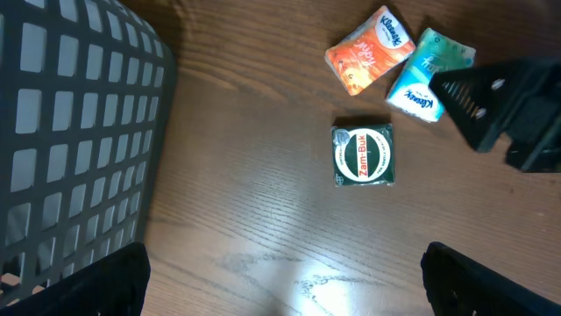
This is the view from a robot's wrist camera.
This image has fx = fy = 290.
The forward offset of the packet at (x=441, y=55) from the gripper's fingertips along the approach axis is 20.7 cm.
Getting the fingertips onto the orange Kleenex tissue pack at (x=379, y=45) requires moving 9.2 cm right, 5.0 cm up and 22.0 cm forward.
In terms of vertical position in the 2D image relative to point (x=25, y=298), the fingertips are further up.
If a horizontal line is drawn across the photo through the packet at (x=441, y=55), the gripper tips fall below it.
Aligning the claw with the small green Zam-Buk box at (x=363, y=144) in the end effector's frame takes 8.3 cm right and 4.4 cm down.
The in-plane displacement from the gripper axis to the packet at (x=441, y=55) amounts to 14.7 cm right and 4.2 cm up.
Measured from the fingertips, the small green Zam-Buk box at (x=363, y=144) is 21.9 cm away.
